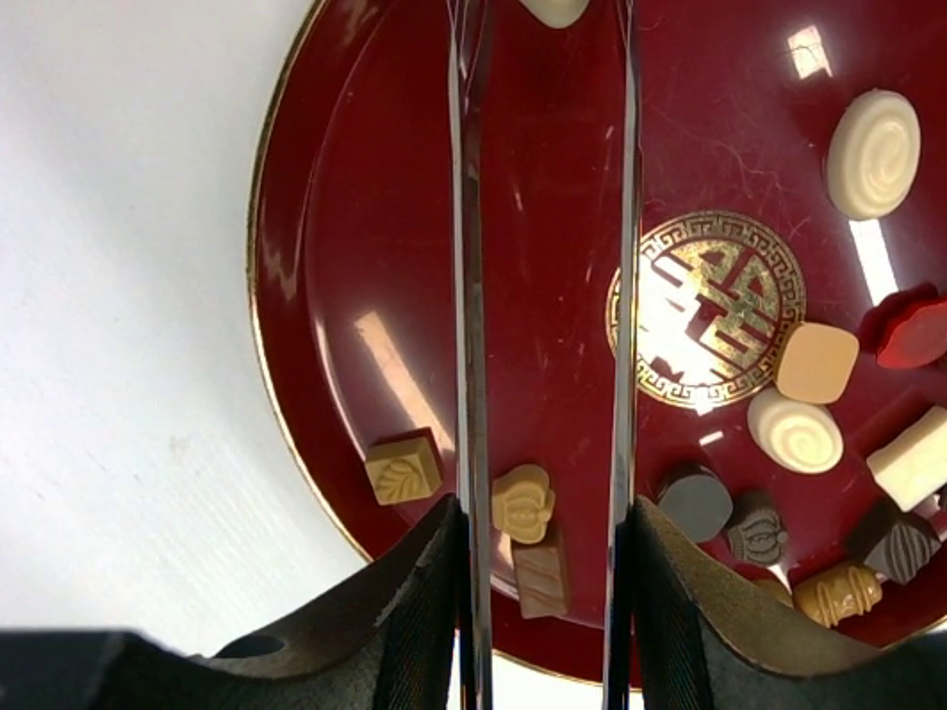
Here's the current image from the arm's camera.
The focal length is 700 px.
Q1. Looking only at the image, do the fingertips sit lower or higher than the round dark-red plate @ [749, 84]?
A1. lower

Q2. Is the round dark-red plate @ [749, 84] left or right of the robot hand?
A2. right

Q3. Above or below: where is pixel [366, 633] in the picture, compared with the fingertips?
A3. below

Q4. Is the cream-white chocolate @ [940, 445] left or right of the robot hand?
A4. right

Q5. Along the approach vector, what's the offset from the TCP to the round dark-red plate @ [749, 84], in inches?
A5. 5.6 inches

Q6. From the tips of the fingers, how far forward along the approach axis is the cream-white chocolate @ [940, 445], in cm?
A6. 7.2 centimetres

